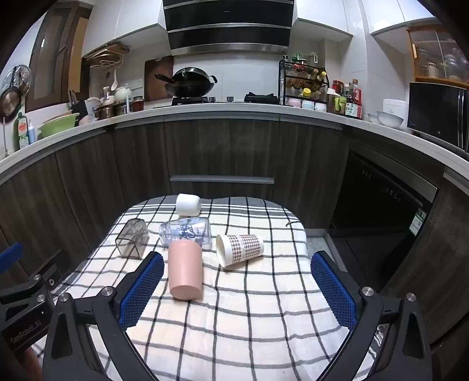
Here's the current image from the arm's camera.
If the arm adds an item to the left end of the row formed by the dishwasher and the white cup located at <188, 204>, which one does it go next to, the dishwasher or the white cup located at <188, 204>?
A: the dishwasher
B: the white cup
B
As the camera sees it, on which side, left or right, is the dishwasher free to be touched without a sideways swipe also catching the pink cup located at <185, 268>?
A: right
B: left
A
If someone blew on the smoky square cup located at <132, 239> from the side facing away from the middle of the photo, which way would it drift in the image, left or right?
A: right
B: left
A
